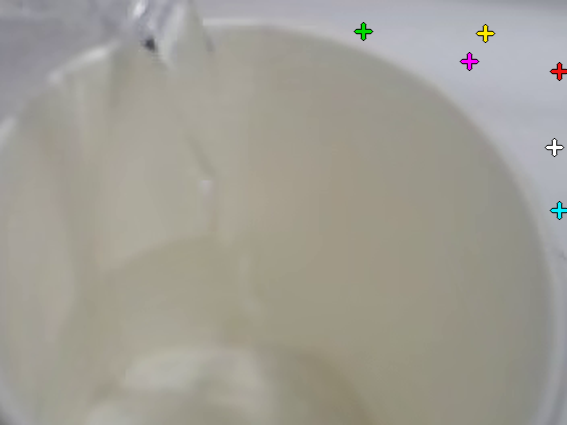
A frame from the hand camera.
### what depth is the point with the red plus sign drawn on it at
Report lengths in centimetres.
31.7

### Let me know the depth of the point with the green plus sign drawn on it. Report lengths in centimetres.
32.4

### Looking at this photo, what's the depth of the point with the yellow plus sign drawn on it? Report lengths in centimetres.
33.4

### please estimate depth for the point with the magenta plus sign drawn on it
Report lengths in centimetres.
31.4

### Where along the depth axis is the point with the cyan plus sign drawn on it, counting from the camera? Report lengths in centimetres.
25.3

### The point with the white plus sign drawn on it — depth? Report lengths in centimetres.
27.8

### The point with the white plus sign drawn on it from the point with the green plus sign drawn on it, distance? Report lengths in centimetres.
9.1

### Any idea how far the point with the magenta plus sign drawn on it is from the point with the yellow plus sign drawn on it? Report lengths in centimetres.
2.7

